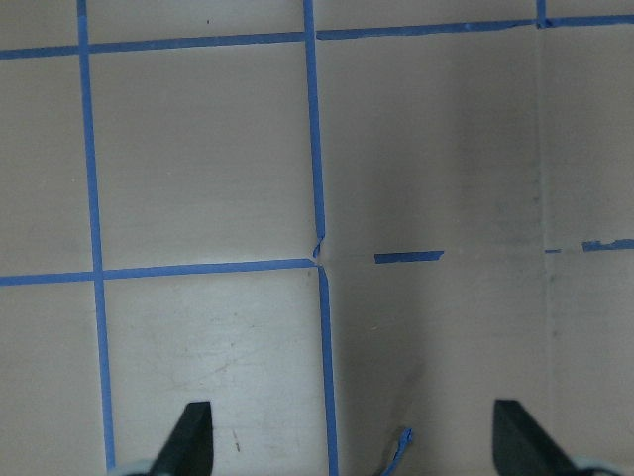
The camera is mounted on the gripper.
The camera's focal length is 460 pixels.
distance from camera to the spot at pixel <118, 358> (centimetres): 49.7
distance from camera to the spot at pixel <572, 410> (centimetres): 49.8
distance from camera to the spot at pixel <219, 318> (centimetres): 49.6
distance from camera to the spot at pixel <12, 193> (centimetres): 49.3
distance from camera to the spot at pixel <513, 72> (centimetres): 49.0
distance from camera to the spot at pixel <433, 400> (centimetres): 49.7
